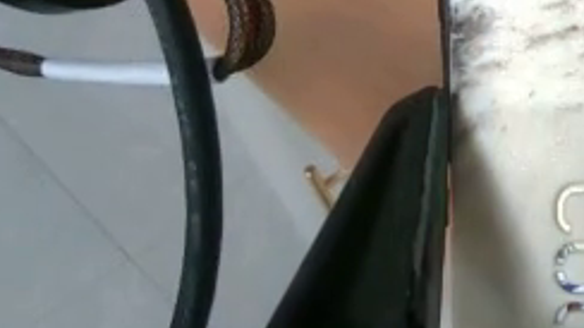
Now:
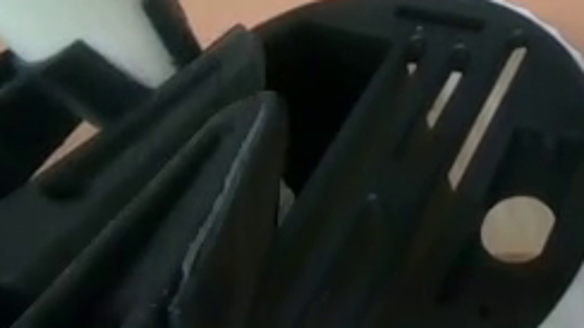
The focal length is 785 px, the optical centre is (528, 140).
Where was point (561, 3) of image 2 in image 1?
out of view
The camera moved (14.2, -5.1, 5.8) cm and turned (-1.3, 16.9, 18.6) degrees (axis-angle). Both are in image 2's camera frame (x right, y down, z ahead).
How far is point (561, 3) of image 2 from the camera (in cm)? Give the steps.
Match in image 1: out of view, so can't triangulate
Depth ≈ 56.0 cm
